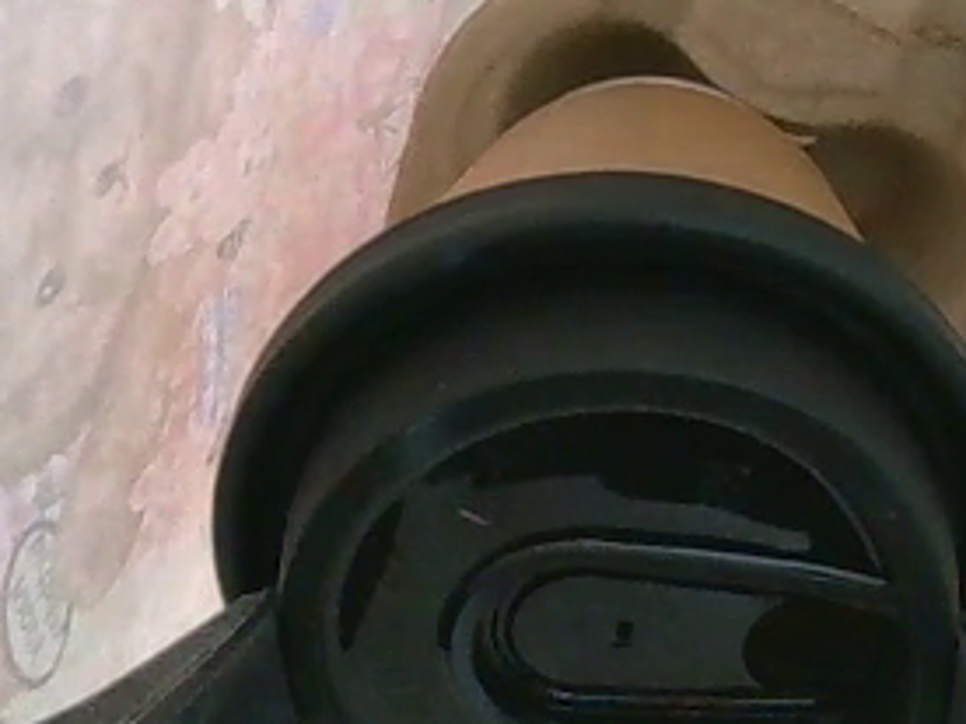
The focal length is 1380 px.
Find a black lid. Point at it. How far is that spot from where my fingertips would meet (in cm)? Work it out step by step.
Where the fingertips would meet: at (630, 640), depth ≈ 14.9 cm
Black lid: at (624, 501), depth ≈ 13.1 cm
Forward = object depth - fingertip depth = 13.1 - 14.9 = -1.8 cm
Right of the fingertips ≈ 0.0 cm
Down from the fingertips ≈ -1.5 cm
Total distance = √(forward² + right² + down²) = √((-1.8)² + 0.0² + (-1.5)²) = 2.3 cm
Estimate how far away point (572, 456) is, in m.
0.128
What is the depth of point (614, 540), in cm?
13.3
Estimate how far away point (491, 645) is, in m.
0.140
